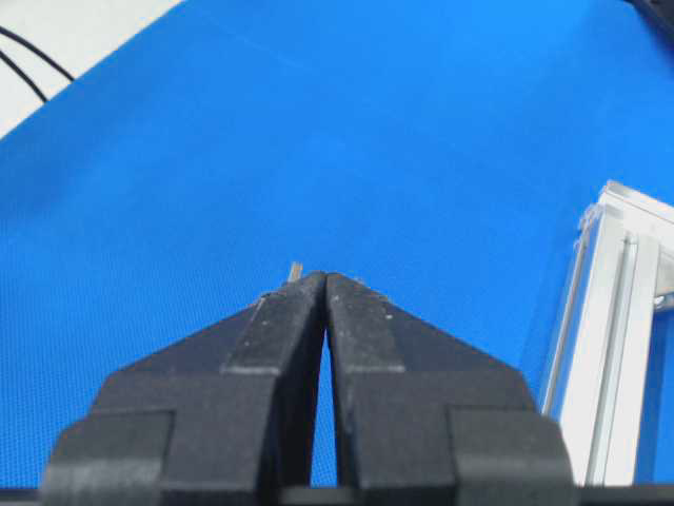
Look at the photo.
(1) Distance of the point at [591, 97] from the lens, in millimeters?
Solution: Looks like 402 mm.
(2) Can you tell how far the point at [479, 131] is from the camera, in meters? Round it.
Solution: Maybe 0.36 m.
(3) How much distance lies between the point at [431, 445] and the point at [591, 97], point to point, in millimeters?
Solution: They're about 379 mm apart.
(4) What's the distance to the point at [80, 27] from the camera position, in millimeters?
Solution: About 377 mm from the camera.
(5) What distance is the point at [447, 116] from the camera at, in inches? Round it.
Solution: Roughly 14 in.
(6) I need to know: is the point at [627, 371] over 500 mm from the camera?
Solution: no
